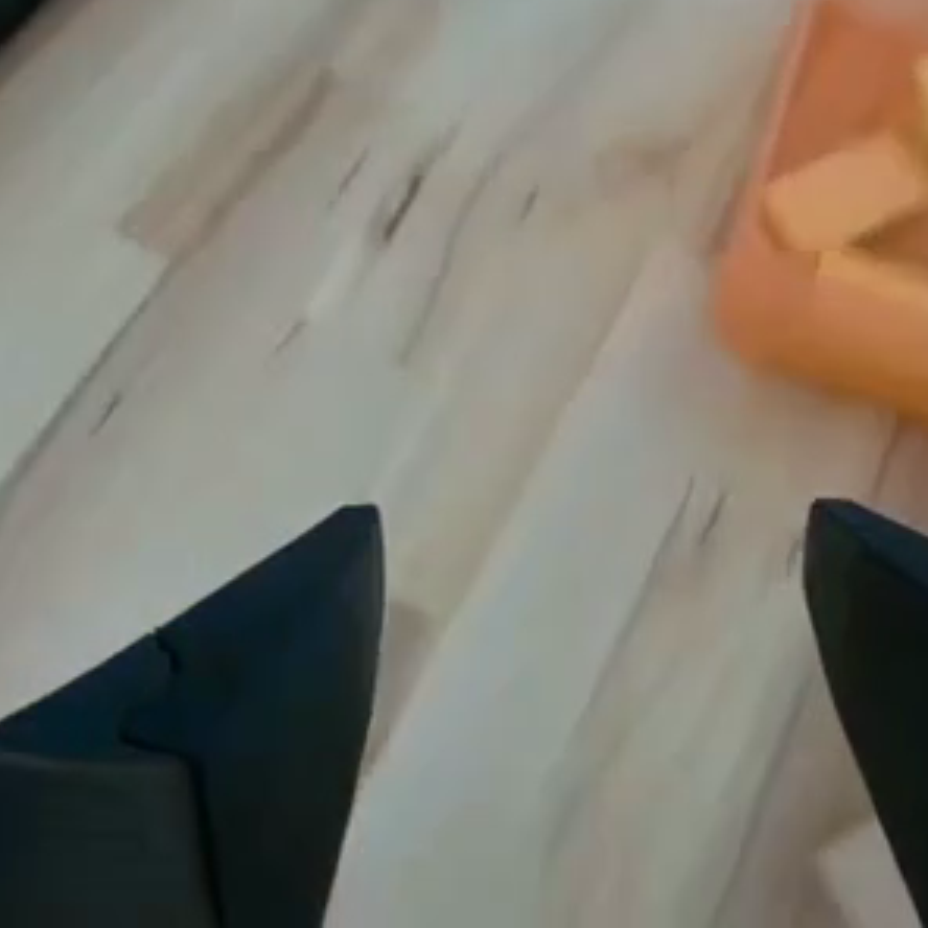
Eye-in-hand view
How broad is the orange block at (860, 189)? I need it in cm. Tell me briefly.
About 3.1 cm, judging by the image.
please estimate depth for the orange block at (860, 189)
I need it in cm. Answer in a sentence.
I'd say 34.5 cm.
